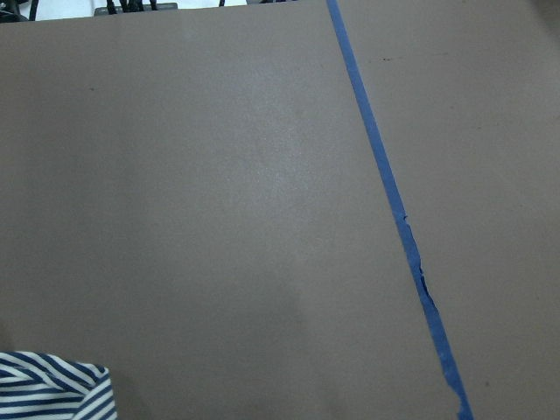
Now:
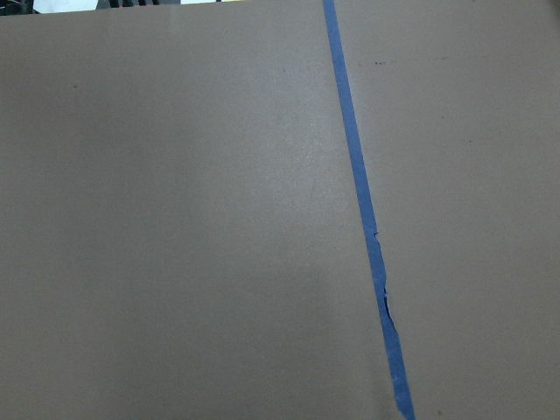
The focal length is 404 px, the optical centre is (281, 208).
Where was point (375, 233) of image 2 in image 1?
[404, 216]
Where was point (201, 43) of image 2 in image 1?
[215, 45]
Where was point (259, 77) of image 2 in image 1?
[275, 75]
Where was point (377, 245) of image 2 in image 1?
[407, 228]
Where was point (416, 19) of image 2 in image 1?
[415, 19]
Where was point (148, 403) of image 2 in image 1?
[199, 401]
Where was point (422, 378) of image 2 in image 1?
[466, 352]
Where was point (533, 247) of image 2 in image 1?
[550, 221]
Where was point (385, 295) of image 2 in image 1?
[421, 275]
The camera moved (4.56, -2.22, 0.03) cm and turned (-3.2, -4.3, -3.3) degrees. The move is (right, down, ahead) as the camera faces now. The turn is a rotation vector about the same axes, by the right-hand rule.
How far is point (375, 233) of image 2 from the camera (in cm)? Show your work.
Same point in image 1: (404, 216)
Lens distortion: small
Corrected for the turn = (404, 216) rotated by (3.2, 4.3, 3.3) degrees = (438, 201)
Shift in x = 438 - 375 = 63 px
Pixels from centre = 438 - 281 = 157 px
Depth = (focal length · move right - pixels from centre · move ahead) / shift = (404 · 4.56 - 157 · 0.03) / 63 = (1842.24 - 4.71) / 63 = 1837.53 / 63 = 29.2 cm
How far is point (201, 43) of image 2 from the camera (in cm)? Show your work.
Same point in image 1: (215, 45)
Lens distortion: small
Corrected for the turn = (215, 45) rotated by (3.2, 4.3, 3.3) degrees = (255, 17)
Shift in x = 255 - 201 = 54 px
Pixels from centre = 255 - 281 = -26 px
Depth = (focal length · move right - pixels from centre · move ahead) / shift = (404 · 4.56 - (-26) · 0.03) / 54 = (1842.24 - (-0.78)) / 54 = 1843.02 / 54 = 34.1 cm
